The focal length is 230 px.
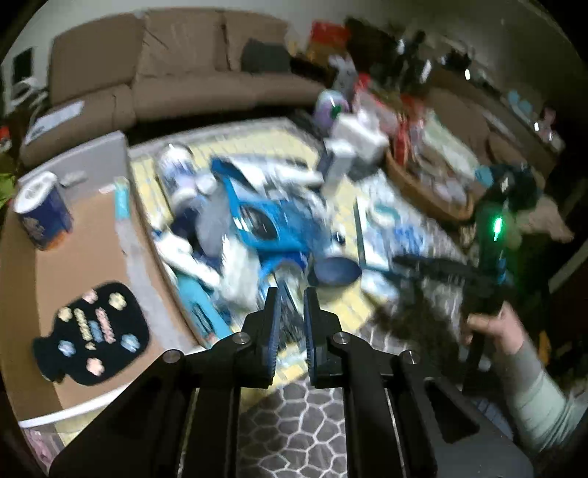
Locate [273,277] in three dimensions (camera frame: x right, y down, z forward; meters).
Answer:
(-0.027, 0.059, 0.324)

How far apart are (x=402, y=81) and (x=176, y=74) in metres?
2.83

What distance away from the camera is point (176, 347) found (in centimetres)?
20.9

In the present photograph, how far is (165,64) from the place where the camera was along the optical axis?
2.917ft

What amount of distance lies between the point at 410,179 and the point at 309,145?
1.011 feet

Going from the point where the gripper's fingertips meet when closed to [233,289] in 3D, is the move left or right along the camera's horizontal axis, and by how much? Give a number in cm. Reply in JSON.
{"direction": "left", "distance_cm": 6.3}

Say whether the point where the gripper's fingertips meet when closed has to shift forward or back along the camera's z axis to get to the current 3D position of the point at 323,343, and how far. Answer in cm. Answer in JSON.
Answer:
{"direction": "back", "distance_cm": 5.1}

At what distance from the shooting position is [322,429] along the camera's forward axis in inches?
7.92

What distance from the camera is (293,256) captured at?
30.6 cm

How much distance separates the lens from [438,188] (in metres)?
0.53

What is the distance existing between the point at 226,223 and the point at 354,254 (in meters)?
0.24

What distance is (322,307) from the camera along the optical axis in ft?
1.04

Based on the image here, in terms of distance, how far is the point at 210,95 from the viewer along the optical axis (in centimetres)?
87.8

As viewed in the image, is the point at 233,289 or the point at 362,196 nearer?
the point at 233,289

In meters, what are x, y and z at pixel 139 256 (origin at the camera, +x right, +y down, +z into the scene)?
(-0.211, 0.027, 0.260)

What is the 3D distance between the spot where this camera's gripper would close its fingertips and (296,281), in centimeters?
19.2

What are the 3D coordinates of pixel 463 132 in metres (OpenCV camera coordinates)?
(1.304, -0.793, 1.224)

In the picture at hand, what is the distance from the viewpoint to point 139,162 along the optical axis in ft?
1.36

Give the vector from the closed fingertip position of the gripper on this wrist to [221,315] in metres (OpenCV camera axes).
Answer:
(-0.085, 0.060, 0.122)

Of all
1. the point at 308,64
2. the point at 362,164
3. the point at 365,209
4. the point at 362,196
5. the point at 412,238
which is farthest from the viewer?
the point at 308,64

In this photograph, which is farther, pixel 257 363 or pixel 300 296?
pixel 300 296

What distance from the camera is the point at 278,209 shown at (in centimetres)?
31.3

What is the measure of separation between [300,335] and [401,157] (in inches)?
23.89

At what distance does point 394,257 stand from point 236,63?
161.7 cm

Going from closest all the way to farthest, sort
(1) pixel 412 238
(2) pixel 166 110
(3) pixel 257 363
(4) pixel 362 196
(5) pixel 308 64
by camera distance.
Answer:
(3) pixel 257 363
(1) pixel 412 238
(4) pixel 362 196
(2) pixel 166 110
(5) pixel 308 64

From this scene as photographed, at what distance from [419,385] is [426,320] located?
0.36 m

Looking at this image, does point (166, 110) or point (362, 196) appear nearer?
point (362, 196)
